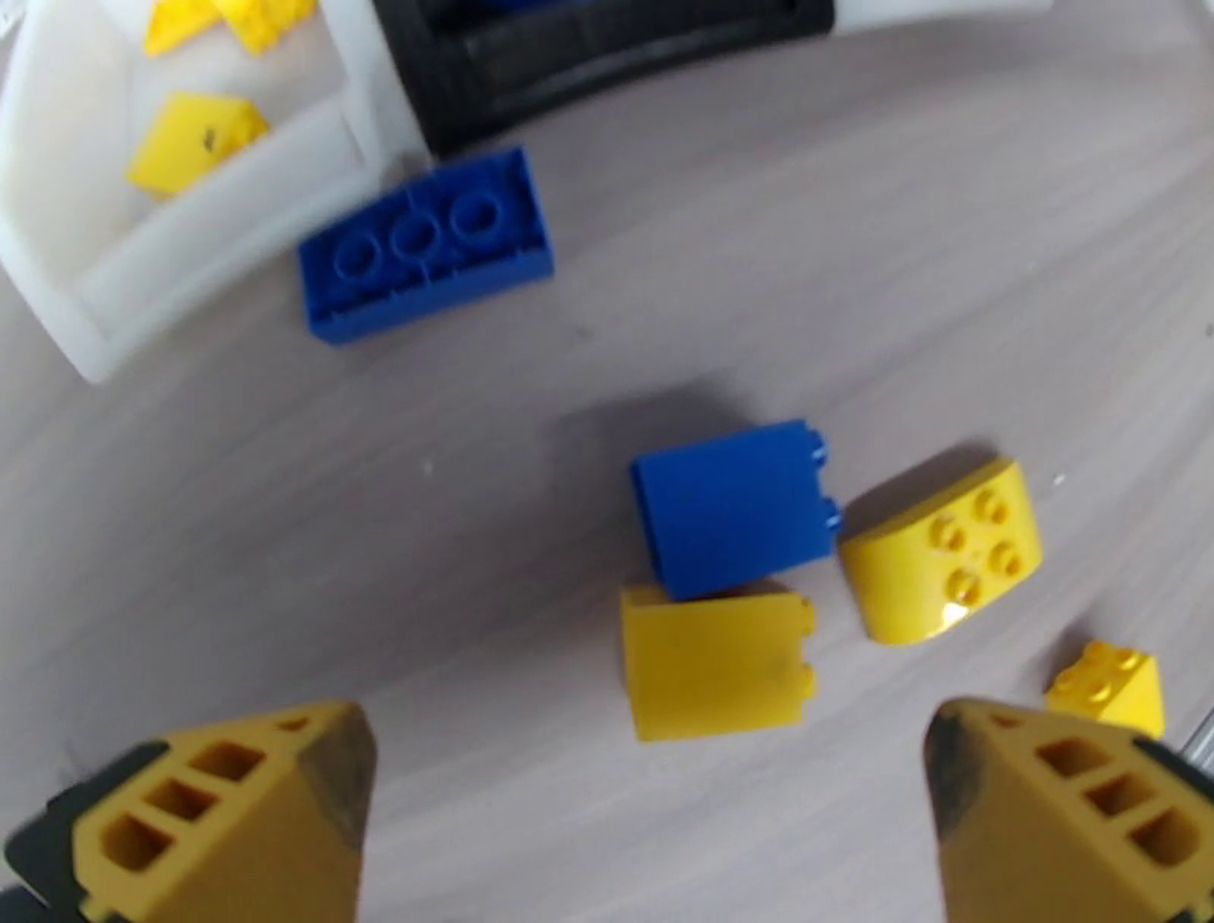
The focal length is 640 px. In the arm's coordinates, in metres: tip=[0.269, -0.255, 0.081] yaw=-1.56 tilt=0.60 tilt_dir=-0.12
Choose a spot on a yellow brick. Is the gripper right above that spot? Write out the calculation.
Yellow brick: at (712, 664)
Going straight down, the gripper lands at: (624, 688)
Offset right in the image ≈ 0.019 m
Offset up in the image ≈ 0.006 m
Image right, in the arm's axes = (cos(yaw), sin(yaw)) = (cos(-1.56), sin(-1.56)) = (0.011, -1.000)
Image up, in the arm's axes = (-sin(yaw), cos(yaw)) = (1.000, 0.011)
Move = offset right × image right + offset up × image up = 0.019 × (0.011, -1.000) + 0.006 × (1.000, 0.011) = (0.006, -0.019) m
Goal = tip + move = (0.269, -0.255) + (0.006, -0.019) = (0.275, -0.274) m
Distance to move = √(0.006² + (-0.019)²) = 0.01992 m
Lined up (within 0.02 m)? 0.01992 < 0.02, so yes
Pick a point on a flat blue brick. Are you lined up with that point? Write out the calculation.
Flat blue brick: at (428, 263)
Going straight down, the gripper lands at: (624, 688)
Offset right in the image ≈ -0.048 m
Offset up in the image ≈ 0.100 m
Image right, in the arm's axes = (cos(yaw), sin(yaw)) = (cos(-1.56), sin(-1.56)) = (0.011, -1.000)
Image up, in the arm's axes = (-sin(yaw), cos(yaw)) = (1.000, 0.011)
Move = offset right × image right + offset up × image up = -0.048 × (0.011, -1.000) + 0.100 × (1.000, 0.011) = (0.099, 0.049) m
Goal = tip + move = (0.269, -0.255) + (0.099, 0.049) = (0.368, -0.206) m
Distance to move = √(0.099² + 0.049²) = 0.110 m
Lined up (within 0.02 m)? 0.110 ≥ 0.02, so no
